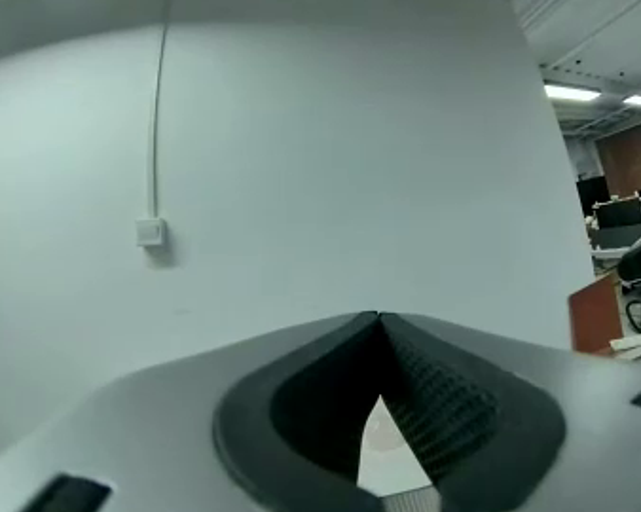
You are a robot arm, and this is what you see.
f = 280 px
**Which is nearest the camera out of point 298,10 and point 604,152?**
It's point 298,10.

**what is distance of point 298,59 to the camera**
About 98.3 cm from the camera.

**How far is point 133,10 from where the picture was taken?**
Maybe 88.5 cm.

